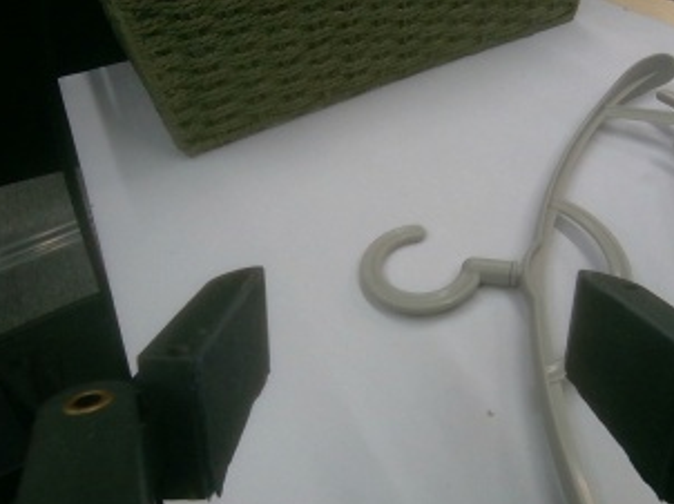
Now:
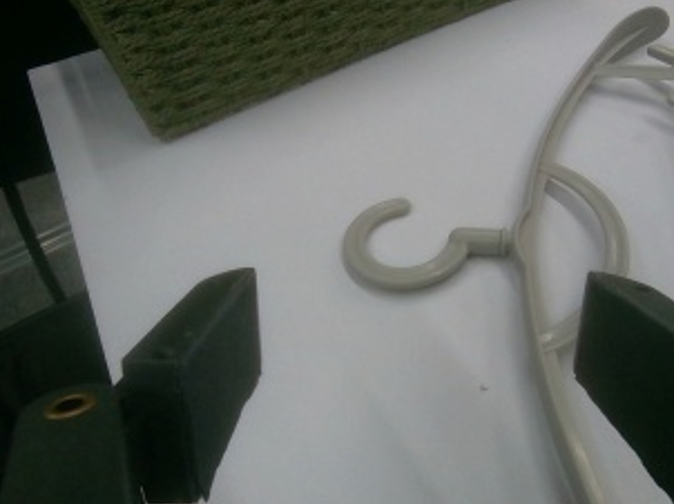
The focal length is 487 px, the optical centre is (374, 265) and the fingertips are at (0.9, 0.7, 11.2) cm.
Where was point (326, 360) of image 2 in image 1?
[340, 377]
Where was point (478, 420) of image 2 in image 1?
[484, 444]
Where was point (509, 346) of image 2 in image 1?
[517, 375]
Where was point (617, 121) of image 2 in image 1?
[625, 161]
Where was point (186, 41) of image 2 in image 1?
[218, 63]
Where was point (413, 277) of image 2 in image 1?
[427, 303]
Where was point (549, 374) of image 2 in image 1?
[554, 403]
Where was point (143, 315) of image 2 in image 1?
[165, 321]
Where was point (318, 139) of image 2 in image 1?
[337, 162]
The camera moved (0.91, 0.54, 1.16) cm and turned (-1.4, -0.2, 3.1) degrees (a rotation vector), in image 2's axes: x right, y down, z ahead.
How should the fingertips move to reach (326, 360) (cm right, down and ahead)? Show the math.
In image 1: (340, 377)
Lens distortion: small
Without the rotation = (340, 377) rotated by (1.4, 0.2, -3.1) degrees = (348, 366)
Disparity in x = 348 - 326 = 22 px
Pixels from centre = 348 - 374 = -26 px
Depth = (focal length · move right - pixels from centre · move ahead) / disparity = (487 · 0.91 - (-26) · 1.16) / 22 = (443.17 - (-30.16)) / 22 = 473.33 / 22 = 21.5 cm
Right of the camera = (x - centre x) · depth / focal length = (326 - 374) · 21.5 / 487 = -2.1 cm
Down from the camera = (y - centre y) · depth / focal length = (360 - 265) · 21.5 / 487 = 4.2 cm
Offset = (right, down, depth) - fingertips = (-2.1, 4.2, 21.5) - (0.9, 0.7, 11.2) = (-3.0, 3.5, 10.3) cm
Would closing now pinch that exact spot? no
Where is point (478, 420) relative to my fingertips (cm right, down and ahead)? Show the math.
In image 1: (484, 444)
Lens distortion: small
Without the rotation = (484, 444) rotated by (1.4, 0.2, -3.1) degrees = (494, 425)
Disparity in x = 494 - 478 = 16 px
Pixels from centre = 494 - 374 = 120 px
Depth = (focal length · move right - pixels from centre · move ahead) / disparity = (487 · 0.91 - 120 · 1.16) / 16 = (443.17 - 139.2) / 16 = 303.97 / 16 = 19.0 cm
Right of the camera = (x - centre x) · depth / focal length = (478 - 374) · 19.0 / 487 = 4.1 cm
Down from the camera = (y - centre y) · depth / focal length = (420 - 265) · 19.0 / 487 = 6.0 cm
Offset = (right, down, depth) - fingertips = (4.1, 6.0, 19.0) - (0.9, 0.7, 11.2) = (3.2, 5.3, 7.8) cm
Would closing now pinch that exact spot? no
